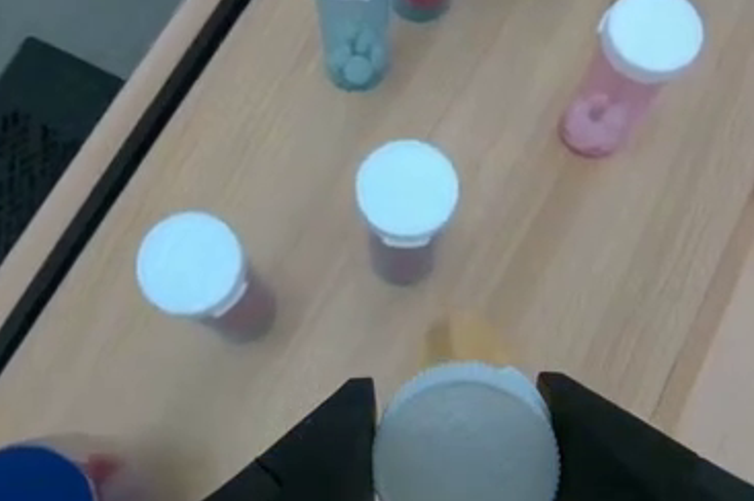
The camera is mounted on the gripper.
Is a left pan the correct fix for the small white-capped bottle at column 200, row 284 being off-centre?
Yes

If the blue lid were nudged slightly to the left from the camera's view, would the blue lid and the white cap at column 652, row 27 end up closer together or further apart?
Further apart

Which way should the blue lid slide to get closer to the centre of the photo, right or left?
Right

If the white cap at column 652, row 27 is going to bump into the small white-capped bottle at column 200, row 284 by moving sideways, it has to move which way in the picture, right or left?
Left

